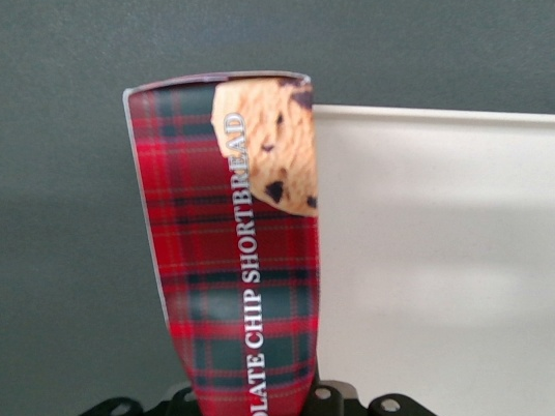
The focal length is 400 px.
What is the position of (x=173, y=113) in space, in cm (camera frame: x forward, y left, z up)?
(8.4, 2.1, 1.9)

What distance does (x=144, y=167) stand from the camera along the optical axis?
86 millimetres

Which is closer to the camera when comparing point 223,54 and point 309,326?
point 309,326

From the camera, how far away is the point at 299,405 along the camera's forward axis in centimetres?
9.6

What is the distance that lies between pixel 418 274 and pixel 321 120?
3.60 inches

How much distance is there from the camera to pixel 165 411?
0.109m

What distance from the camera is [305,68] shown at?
7.34 inches

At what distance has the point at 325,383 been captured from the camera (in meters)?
0.118

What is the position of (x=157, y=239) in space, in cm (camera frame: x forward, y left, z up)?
(8.9, 2.6, -0.7)

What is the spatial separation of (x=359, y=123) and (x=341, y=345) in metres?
0.115

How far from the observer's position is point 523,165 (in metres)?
0.188

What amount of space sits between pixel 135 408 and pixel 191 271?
0.049 m

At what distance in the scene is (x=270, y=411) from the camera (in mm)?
94

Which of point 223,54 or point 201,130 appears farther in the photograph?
point 223,54

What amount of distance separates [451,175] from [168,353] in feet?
0.572

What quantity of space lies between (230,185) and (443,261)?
0.150 m

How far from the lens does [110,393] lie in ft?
0.732

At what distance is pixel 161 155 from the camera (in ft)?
0.281

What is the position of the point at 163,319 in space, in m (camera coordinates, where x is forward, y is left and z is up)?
(0.214, 0.061, -0.060)

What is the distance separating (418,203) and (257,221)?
0.129 metres

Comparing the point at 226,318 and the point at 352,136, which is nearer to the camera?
the point at 226,318
